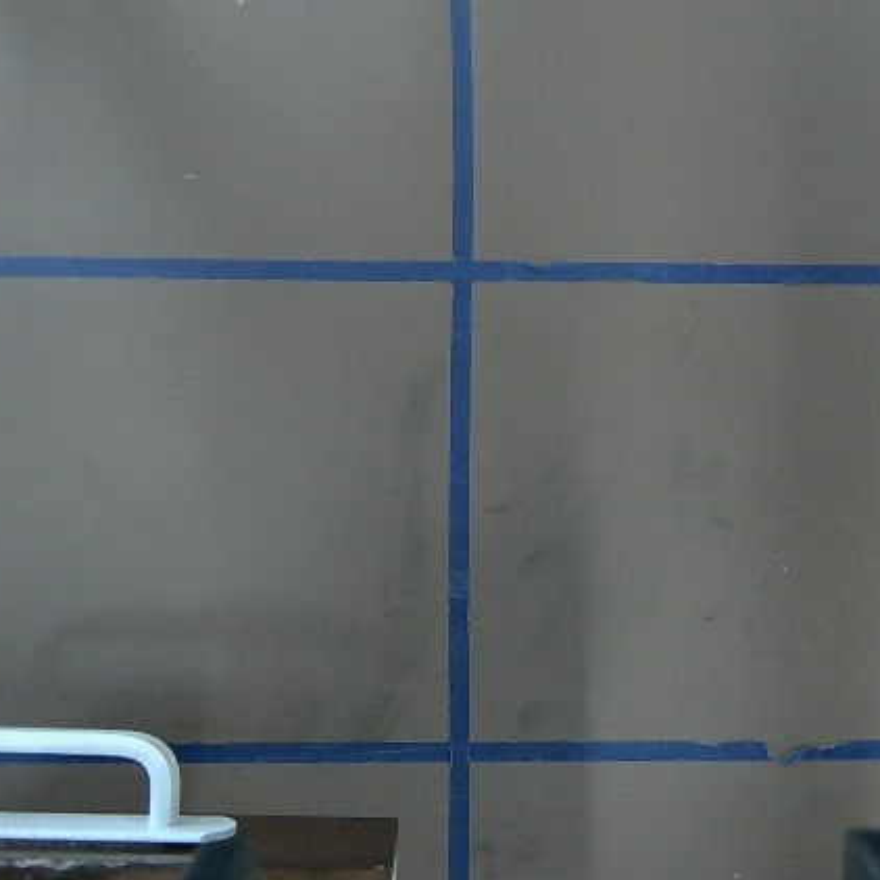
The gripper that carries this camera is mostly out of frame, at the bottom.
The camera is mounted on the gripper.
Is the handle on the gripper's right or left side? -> Left
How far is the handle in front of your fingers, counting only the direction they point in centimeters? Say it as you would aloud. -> Sixteen centimetres
